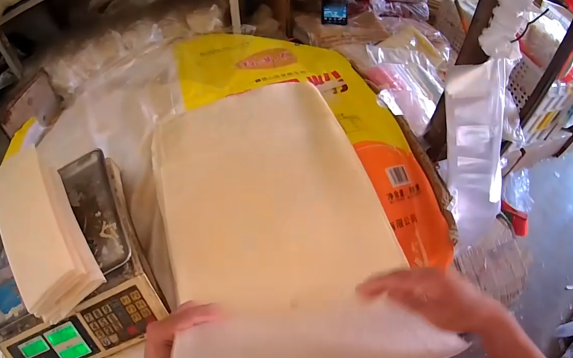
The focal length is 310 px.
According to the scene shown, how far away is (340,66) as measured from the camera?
0.733 m

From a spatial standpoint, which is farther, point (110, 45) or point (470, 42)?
point (110, 45)

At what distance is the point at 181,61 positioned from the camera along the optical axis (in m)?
0.752

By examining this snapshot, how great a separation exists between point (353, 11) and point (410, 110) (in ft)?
1.561

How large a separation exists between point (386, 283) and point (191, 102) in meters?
0.554

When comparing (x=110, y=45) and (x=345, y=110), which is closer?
(x=345, y=110)

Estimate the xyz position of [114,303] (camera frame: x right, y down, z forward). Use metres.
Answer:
(-0.254, 0.176, 0.380)

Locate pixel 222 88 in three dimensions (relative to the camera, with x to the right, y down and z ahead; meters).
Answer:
(-0.143, -0.209, 0.682)

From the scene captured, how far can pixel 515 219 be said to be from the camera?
0.998 meters

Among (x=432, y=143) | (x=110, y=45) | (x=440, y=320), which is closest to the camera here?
(x=440, y=320)

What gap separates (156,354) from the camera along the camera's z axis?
11.50 inches

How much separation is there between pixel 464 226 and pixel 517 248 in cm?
78.4

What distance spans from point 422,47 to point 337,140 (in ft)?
1.659

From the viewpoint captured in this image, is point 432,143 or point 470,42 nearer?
point 470,42

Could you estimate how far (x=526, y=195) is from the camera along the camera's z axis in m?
1.185

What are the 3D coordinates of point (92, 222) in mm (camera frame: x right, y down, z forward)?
(-298, 59, 412)

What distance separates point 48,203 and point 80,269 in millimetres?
114

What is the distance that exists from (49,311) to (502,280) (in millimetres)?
1228

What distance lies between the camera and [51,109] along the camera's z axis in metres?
0.728

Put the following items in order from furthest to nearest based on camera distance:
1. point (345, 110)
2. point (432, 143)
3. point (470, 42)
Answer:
point (345, 110), point (432, 143), point (470, 42)

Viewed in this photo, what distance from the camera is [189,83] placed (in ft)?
2.298

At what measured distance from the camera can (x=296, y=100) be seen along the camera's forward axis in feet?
1.967

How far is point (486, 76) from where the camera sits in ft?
1.157
